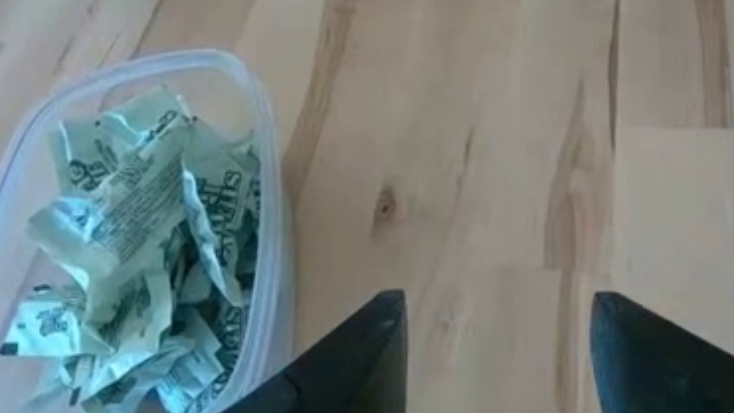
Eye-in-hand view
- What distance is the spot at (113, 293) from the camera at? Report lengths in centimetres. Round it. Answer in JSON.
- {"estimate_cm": 19}
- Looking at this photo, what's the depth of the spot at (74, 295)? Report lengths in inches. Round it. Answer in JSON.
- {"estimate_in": 8}
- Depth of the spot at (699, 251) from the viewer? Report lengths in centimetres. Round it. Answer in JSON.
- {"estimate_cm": 20}
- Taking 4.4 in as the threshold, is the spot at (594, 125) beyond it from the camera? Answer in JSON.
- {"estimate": true}
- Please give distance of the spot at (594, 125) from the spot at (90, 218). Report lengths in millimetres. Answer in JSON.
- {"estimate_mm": 176}
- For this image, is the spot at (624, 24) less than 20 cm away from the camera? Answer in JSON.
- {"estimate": false}
